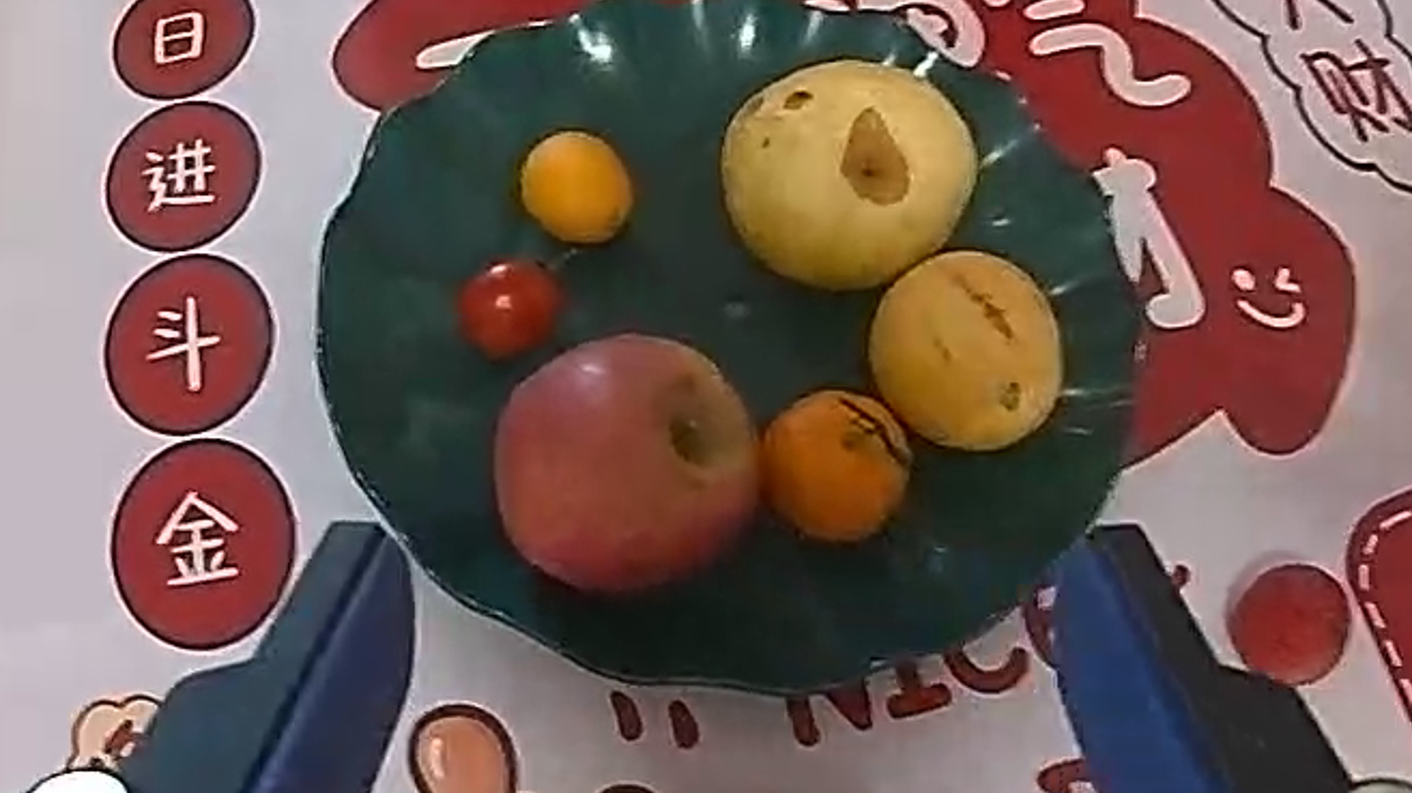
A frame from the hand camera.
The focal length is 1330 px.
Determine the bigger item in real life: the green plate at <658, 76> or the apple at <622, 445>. The green plate
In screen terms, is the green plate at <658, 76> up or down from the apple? Up
